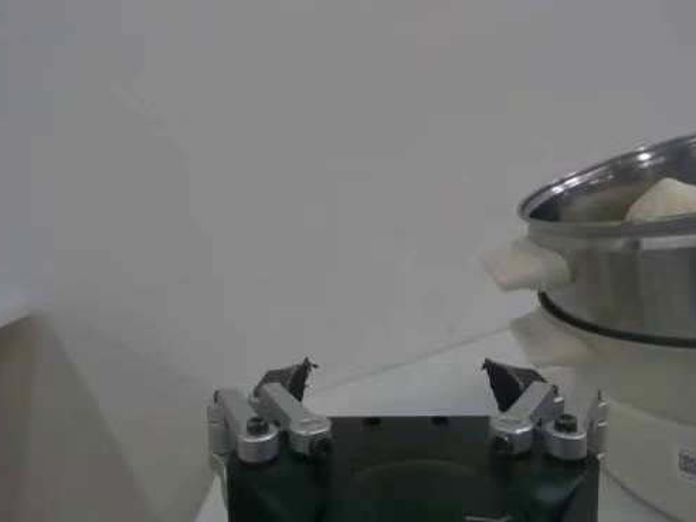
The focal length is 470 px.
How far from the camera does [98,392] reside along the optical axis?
68.9 cm

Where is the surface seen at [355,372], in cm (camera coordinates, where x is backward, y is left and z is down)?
(-68.9, -1.2, 16.4)

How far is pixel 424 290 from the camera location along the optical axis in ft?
2.185

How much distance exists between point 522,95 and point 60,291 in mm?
680

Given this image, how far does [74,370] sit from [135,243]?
211mm

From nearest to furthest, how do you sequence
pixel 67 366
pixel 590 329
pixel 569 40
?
pixel 590 329, pixel 569 40, pixel 67 366

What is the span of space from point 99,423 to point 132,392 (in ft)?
0.235

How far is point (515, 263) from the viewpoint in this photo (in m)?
0.323

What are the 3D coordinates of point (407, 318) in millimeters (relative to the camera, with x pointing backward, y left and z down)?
(-674, -88, 83)

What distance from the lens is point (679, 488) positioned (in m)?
0.280

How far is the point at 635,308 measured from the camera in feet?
0.846

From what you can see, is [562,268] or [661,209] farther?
[661,209]

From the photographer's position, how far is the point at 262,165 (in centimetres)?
62.5

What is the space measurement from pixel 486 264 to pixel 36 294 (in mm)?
614

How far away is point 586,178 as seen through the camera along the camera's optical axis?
16.43 inches

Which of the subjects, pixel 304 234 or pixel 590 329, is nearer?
pixel 590 329

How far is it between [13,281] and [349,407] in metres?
0.484

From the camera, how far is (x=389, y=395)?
2.006 ft

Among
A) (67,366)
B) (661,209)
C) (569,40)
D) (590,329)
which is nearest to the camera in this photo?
(590,329)

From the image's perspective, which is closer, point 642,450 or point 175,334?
point 642,450

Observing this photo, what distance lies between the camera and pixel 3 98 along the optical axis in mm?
602

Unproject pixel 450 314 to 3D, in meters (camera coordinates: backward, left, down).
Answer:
(-0.675, -0.150, 0.078)

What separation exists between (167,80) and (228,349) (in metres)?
0.368
